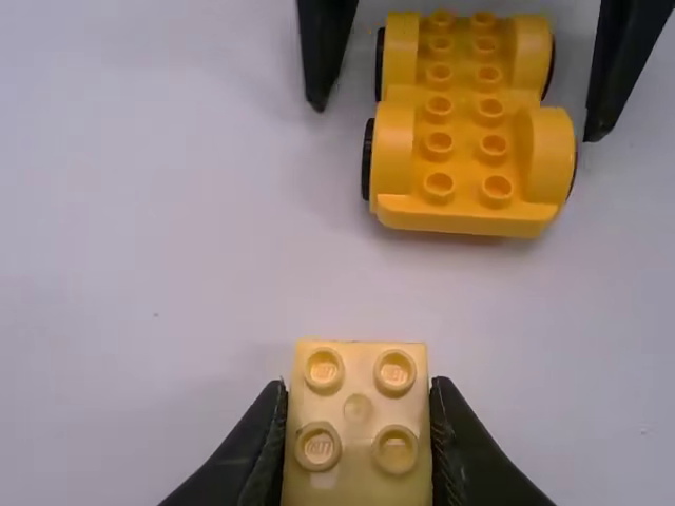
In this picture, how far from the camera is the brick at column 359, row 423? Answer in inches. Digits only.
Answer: 3.4
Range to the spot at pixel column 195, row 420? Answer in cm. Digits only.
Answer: 11.1
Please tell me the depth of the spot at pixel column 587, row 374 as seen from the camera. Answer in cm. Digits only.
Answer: 11.1
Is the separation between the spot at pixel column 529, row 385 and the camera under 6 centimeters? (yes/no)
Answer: no
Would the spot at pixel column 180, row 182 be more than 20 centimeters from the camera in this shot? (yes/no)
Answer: no
